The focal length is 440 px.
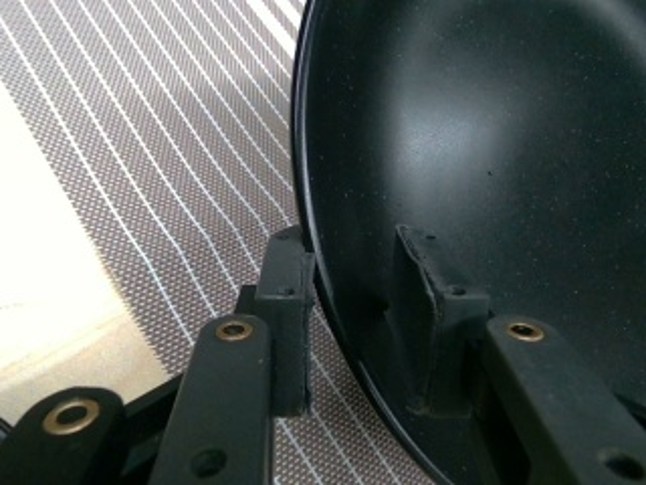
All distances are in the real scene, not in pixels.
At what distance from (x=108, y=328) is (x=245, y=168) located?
95 millimetres

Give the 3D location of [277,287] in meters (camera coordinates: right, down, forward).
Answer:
(-0.008, 0.008, 0.078)

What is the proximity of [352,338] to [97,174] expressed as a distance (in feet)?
0.437

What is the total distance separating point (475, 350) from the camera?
0.074 metres

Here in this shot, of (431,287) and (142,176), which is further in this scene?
(142,176)

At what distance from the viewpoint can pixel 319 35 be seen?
0.343 ft

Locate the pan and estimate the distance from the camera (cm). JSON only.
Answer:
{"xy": [535, 142], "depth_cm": 16.3}

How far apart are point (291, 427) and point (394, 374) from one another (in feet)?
0.241

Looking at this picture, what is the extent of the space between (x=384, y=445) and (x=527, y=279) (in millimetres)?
82

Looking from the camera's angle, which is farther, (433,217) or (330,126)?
(433,217)

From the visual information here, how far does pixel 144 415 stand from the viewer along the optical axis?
2.50 inches

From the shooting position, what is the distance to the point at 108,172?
0.176 metres

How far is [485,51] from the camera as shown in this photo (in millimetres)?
154

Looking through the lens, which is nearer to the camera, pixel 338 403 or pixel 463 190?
pixel 463 190

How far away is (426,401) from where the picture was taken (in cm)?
7.9

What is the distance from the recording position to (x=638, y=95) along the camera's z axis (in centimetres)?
17.6

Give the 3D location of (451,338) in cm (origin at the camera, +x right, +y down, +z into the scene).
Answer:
(2.2, 1.7, 7.6)

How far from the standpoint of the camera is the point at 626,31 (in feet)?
0.571
